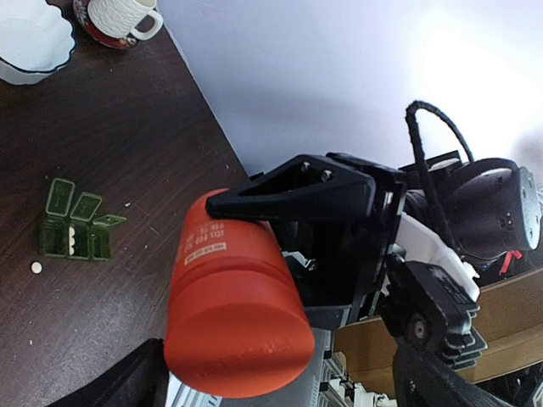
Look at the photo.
| gripper advance to level with the small round white pill at x=36, y=267 | 4 inches |
| the small round white pill at x=36, y=267 offset left or right of the fingertips | Left by 10 inches |
| Wrist camera up/down from the tool axis toward the orange-red bottle at x=240, y=341 | Up |
